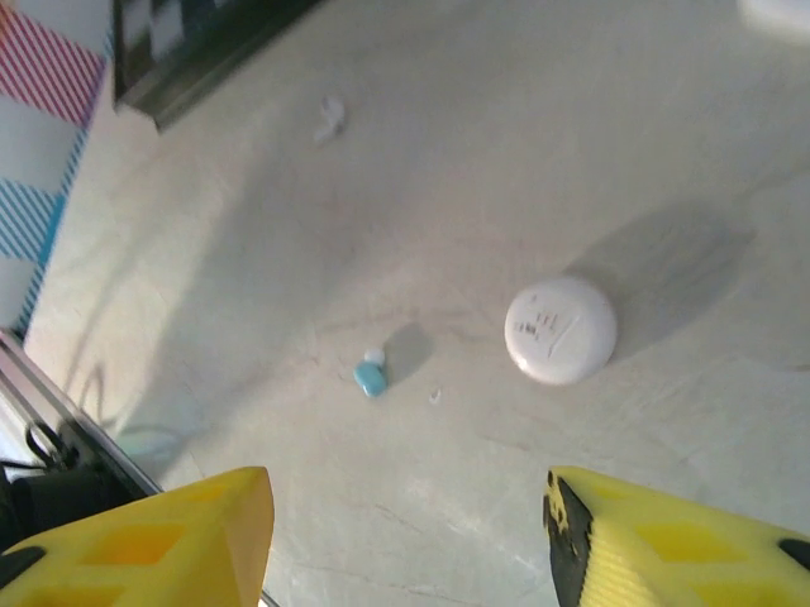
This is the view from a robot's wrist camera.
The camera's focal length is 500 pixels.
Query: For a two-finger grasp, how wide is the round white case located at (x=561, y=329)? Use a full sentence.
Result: A gripper closing on the round white case located at (x=561, y=329) needs an opening of about 4.9 cm.
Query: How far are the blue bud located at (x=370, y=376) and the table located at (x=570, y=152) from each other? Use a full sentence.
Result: In the real scene, the blue bud located at (x=370, y=376) and the table located at (x=570, y=152) are separated by 15.8 cm, point to point.
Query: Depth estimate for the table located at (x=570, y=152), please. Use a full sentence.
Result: The distance from the camera to the table located at (x=570, y=152) is 24.7 cm.
